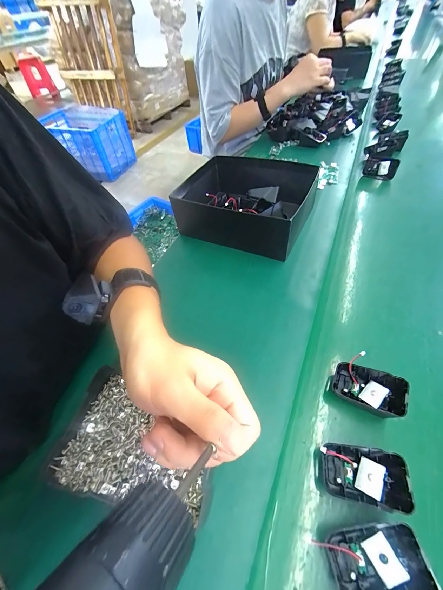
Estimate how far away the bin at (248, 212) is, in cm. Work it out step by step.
Edges: (169, 199), (314, 199)
Real span ≈ 29.0 cm
Span in the image = 314 − 169 = 145 px
Focal length ≈ 240 px
Depth = focal length × real span / span in the image = 240 × 29.0 / 145 = 48.0 cm
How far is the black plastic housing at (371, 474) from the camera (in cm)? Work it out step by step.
Edges: (317, 462), (410, 488)
Real span ≈ 9.1 cm
Span in the image = √((410 − 317)² + (488 − 462)²) = 97 px
Depth = focal length × real span / span in the image = 240 × 9.1 / 97 = 22.5 cm
